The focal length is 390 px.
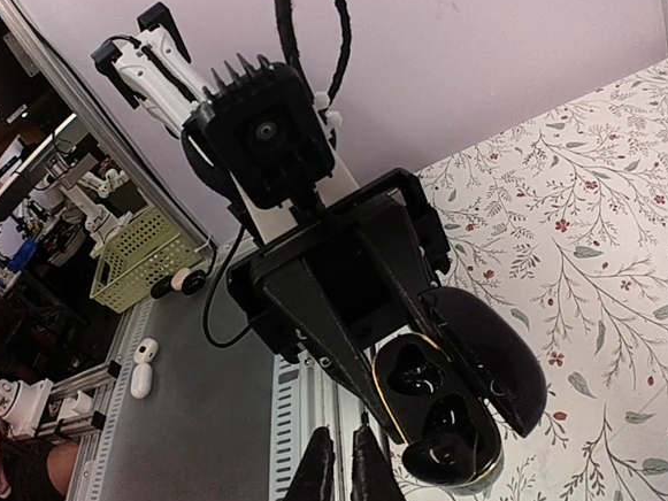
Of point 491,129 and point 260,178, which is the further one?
point 491,129

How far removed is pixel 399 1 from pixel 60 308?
3498mm

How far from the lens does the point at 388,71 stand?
55.9 cm

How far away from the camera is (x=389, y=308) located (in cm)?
18.2

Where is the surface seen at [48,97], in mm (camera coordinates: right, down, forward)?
(-570, -301, 598)

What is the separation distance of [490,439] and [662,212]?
16.01 inches

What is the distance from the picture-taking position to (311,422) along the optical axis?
38.7cm

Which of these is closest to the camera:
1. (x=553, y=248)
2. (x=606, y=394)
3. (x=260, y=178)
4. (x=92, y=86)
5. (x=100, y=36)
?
(x=260, y=178)

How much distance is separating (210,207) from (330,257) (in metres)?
0.585

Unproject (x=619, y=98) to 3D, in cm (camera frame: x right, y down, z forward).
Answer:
(44.5, -23.5, 46.8)

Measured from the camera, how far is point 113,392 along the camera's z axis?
2.012 feet

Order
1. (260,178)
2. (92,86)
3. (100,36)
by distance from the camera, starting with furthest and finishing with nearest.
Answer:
(92,86) → (100,36) → (260,178)

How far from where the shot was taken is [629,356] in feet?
0.859

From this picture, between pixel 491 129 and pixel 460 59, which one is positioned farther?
pixel 491 129

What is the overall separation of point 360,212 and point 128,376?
64.7 cm

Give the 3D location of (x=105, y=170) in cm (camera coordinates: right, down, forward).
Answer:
(-70.7, -24.2, 105.4)

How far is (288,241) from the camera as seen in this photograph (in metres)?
0.169

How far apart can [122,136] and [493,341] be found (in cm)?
67.2

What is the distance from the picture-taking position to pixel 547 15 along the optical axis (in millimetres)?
491

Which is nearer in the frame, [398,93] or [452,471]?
[452,471]

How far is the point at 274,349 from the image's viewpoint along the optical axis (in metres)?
0.186

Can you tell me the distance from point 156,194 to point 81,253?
269.0cm

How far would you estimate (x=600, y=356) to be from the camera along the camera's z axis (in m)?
0.278
